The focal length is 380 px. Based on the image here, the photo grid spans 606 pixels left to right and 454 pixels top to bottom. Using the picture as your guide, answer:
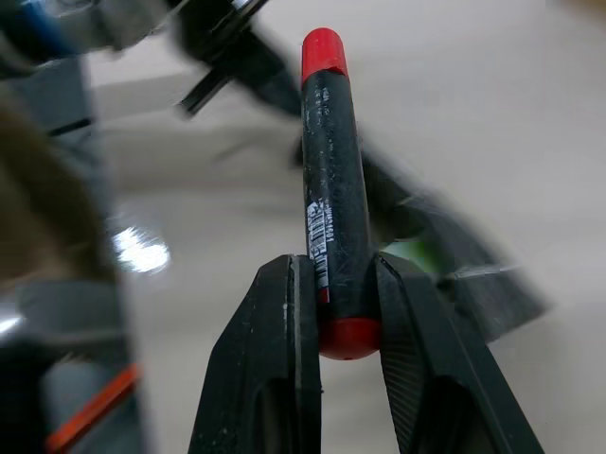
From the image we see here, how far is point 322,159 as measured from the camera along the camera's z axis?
0.109 m

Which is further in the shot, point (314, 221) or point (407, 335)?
point (314, 221)

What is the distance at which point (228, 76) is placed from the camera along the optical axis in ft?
0.830

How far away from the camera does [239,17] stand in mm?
246

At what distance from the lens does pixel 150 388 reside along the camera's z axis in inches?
8.36

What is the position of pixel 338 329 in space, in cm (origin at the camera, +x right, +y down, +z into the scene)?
(0.9, 2.2, 7.9)

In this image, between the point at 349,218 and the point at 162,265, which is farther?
the point at 162,265

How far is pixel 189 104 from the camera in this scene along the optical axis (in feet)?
0.831

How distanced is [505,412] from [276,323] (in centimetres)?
3.8

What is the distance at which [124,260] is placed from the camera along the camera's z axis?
0.264 m

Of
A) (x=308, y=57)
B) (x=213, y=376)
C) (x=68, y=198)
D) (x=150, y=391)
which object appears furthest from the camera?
(x=68, y=198)

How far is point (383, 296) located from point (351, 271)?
11mm

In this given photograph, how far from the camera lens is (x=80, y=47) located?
282mm

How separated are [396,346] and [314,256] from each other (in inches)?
1.21

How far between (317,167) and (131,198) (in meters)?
0.237

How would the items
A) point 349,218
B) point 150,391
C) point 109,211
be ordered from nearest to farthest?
point 349,218 < point 150,391 < point 109,211

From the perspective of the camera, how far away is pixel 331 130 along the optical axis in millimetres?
113

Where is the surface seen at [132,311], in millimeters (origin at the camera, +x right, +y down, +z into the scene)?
(-108, 55, 241)

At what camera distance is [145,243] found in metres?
0.272

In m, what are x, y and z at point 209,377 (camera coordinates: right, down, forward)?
(-0.014, 0.025, 0.060)

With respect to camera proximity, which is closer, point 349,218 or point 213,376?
point 213,376

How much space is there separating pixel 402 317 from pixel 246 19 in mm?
245
